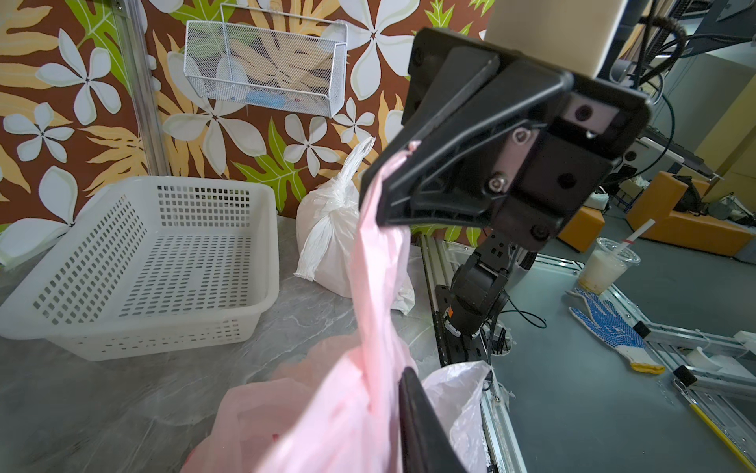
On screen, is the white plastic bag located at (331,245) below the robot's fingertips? No.
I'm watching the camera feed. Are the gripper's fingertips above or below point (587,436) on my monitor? In the picture, the gripper's fingertips are above point (587,436).
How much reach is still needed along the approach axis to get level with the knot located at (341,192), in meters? Roughly 0.435 meters.
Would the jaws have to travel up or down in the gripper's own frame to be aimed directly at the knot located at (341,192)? It's down in the gripper's frame.
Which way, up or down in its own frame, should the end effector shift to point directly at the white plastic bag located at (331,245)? Move down.
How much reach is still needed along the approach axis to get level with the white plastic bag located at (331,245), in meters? Roughly 0.351 meters.
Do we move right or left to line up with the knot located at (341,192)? My answer: left.
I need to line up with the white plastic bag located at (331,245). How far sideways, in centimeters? Just about 8.0 centimeters left.
